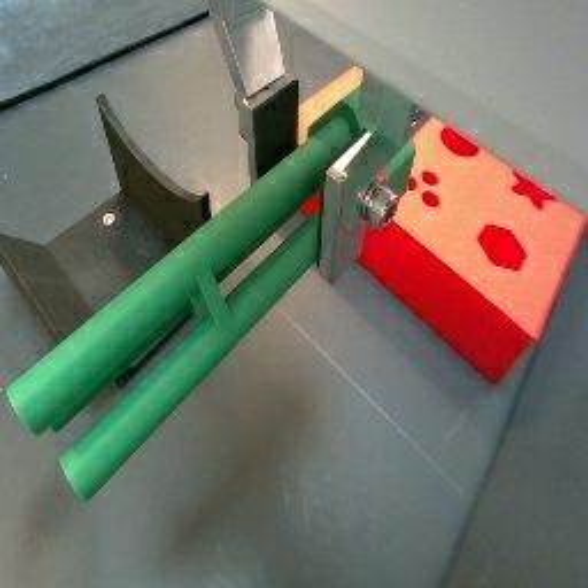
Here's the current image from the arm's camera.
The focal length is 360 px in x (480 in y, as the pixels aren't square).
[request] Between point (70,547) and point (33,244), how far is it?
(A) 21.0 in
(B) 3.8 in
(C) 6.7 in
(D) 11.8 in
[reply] (C) 6.7 in
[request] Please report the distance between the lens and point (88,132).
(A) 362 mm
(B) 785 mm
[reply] (A) 362 mm
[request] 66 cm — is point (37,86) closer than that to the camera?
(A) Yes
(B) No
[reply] (A) Yes
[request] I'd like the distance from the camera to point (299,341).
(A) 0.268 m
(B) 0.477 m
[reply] (A) 0.268 m
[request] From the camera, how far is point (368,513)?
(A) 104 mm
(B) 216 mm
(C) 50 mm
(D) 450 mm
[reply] (B) 216 mm
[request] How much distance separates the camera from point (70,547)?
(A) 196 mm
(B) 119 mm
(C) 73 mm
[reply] (A) 196 mm
